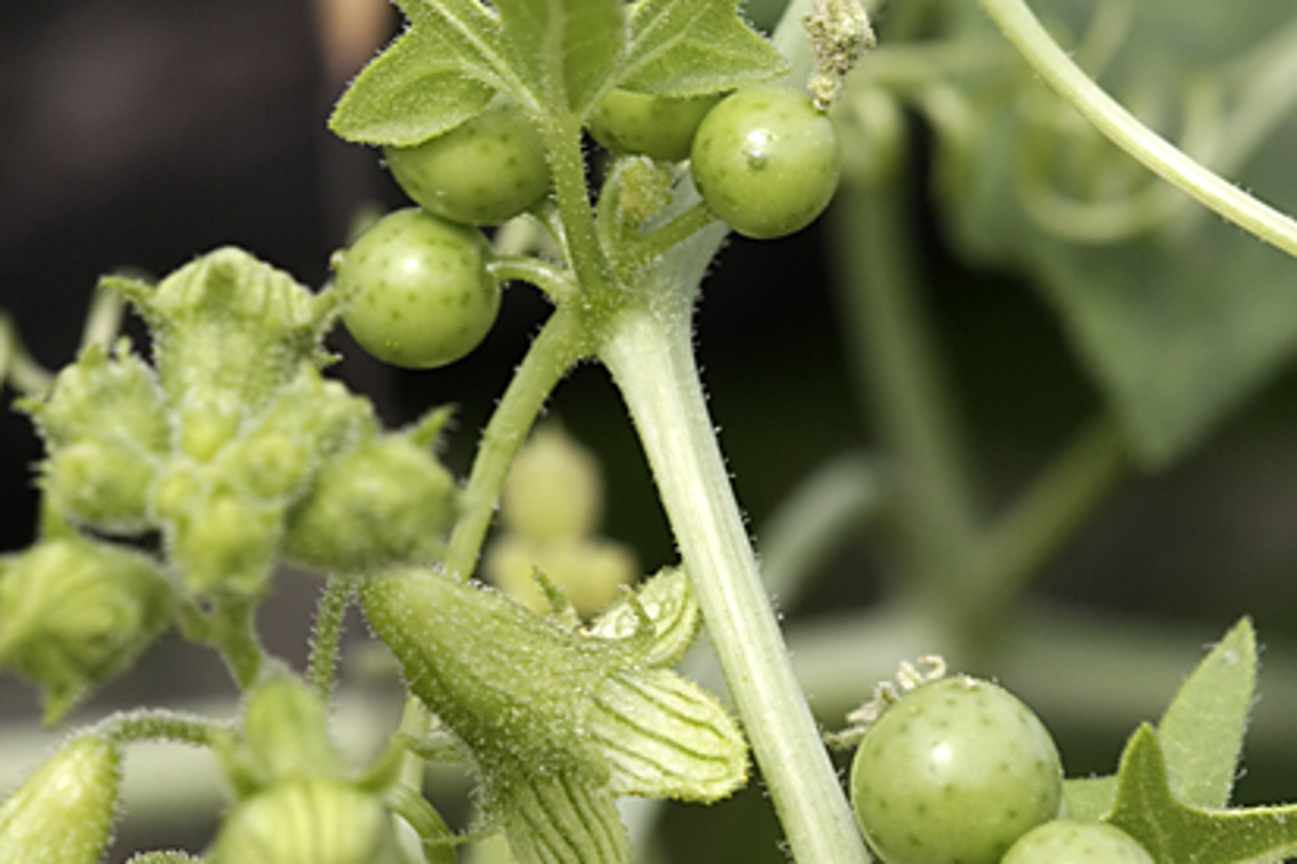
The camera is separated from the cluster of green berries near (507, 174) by 4.7 inches.
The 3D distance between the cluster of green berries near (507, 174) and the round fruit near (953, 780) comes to 1.0 inches.
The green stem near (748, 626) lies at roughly 4.6 inches from the camera.
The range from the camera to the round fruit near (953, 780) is 4.4 inches.
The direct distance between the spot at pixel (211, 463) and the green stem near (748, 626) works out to 0.8 inches.
